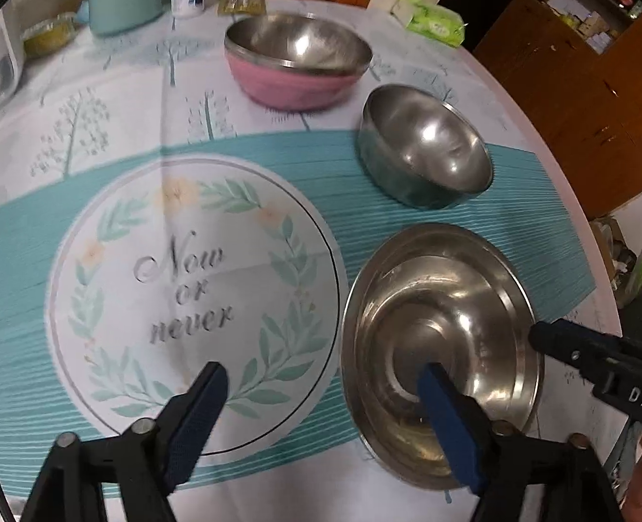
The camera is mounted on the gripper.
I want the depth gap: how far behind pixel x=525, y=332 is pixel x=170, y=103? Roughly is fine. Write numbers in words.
five centimetres

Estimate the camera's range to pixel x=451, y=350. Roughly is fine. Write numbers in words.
nineteen centimetres

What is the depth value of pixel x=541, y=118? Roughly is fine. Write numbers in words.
one hundred twenty-seven centimetres

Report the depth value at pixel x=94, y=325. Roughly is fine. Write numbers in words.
fourteen centimetres

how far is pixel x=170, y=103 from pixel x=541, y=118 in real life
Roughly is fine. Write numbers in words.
one hundred ninety-three centimetres

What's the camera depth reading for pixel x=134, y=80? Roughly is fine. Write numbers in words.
twenty-two centimetres

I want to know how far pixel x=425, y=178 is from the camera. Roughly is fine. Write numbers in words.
seventeen centimetres

